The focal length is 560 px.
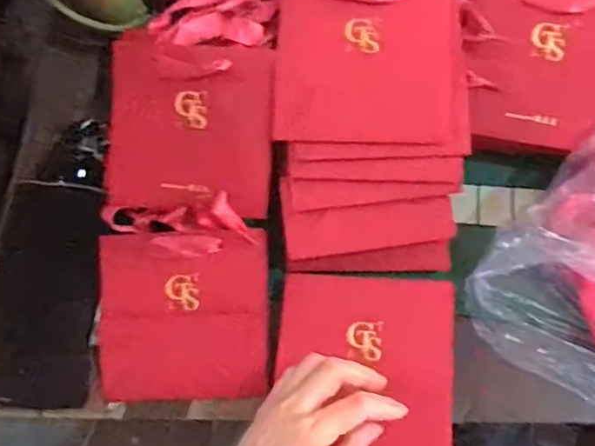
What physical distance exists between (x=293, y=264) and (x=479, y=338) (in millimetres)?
166

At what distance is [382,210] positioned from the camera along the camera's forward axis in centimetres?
46.5

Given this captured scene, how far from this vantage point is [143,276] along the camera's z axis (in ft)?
1.586

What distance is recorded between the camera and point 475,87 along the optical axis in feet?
1.552

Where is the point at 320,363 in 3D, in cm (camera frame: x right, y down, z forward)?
(1.7, 10.0, 40.3)

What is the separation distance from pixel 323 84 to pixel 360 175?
0.261 feet

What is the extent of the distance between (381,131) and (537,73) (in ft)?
0.485

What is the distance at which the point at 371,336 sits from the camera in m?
0.454

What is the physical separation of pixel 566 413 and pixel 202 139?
37.1 centimetres

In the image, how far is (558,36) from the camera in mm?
452

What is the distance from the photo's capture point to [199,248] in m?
0.488

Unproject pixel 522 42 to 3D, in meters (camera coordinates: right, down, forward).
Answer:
(0.192, -0.155, 0.461)

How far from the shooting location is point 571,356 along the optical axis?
1.431 ft

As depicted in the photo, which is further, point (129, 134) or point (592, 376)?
point (129, 134)

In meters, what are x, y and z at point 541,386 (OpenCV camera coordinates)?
(0.196, 0.132, 0.439)

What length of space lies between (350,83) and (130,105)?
7.33 inches

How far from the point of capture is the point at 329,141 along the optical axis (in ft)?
1.487

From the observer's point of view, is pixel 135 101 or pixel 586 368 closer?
pixel 586 368

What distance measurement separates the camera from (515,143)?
0.472m

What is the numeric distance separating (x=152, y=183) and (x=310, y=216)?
0.453 ft
